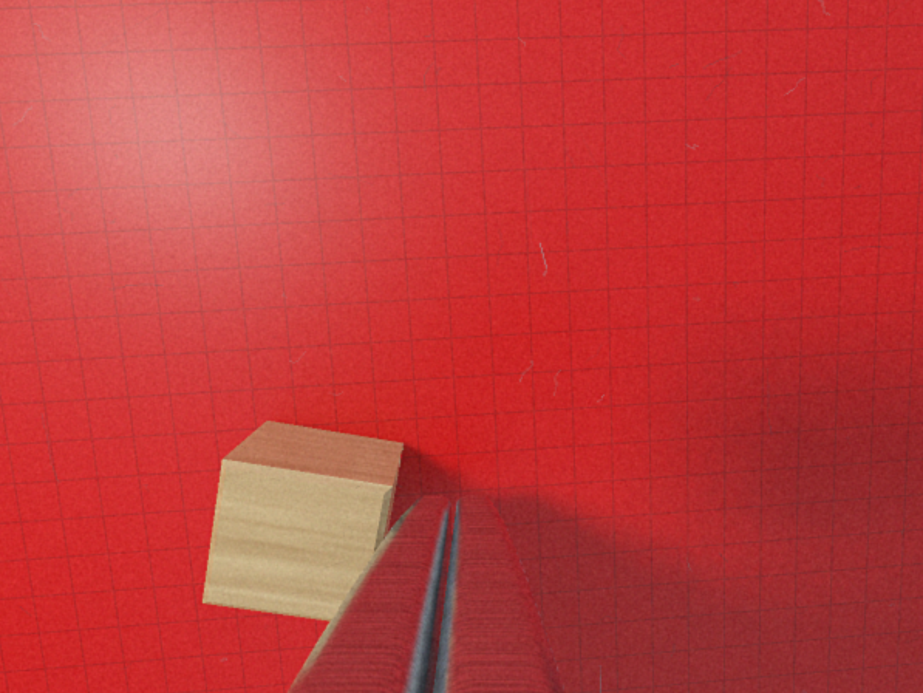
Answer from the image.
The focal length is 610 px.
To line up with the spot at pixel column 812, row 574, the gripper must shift right.
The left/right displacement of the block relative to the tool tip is 2.6 centimeters to the left.
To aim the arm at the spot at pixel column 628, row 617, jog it 4.0 centimeters to the right and 3.3 centimeters down.
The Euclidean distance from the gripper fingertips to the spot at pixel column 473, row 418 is 2.5 centimeters.
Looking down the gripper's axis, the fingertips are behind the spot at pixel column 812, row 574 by 2.3 centimeters.
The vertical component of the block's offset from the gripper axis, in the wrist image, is 0.7 centimeters up.
